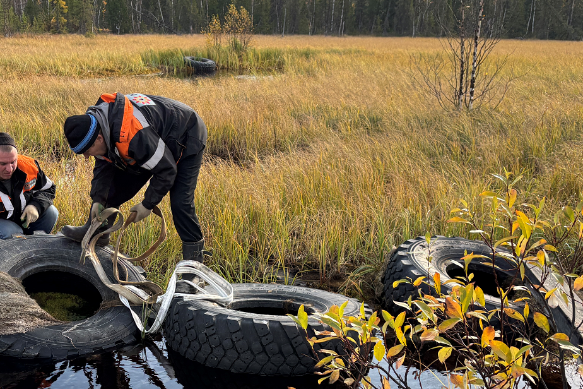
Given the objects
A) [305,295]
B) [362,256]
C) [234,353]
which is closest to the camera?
[234,353]

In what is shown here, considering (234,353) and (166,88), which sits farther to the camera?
(166,88)

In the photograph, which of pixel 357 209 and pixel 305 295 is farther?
pixel 357 209

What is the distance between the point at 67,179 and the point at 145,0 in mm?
53353

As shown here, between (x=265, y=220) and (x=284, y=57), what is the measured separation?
14681 millimetres

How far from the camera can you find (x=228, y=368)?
135 inches

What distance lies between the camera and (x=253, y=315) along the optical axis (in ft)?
11.3

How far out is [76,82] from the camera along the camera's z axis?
42.0ft

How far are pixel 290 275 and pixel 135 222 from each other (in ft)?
4.60

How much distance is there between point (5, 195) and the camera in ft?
14.6

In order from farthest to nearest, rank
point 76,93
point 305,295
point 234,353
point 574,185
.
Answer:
point 76,93, point 574,185, point 305,295, point 234,353

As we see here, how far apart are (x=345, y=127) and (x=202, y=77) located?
837 cm

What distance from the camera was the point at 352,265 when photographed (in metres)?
5.06

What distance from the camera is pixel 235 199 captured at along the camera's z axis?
5.58m

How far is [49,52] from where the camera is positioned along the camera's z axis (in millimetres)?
20020

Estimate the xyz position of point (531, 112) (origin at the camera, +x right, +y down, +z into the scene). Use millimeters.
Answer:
(3629, -1214, 9551)

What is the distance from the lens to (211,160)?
791cm

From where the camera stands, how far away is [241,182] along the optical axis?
6.00 m

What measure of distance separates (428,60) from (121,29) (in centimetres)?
3665

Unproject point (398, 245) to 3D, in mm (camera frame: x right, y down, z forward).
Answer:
(891, 445, 5024)

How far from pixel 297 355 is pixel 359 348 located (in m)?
1.96

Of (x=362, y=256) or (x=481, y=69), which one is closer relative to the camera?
(x=362, y=256)

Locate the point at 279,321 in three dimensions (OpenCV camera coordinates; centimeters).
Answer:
(-8, 77, 342)
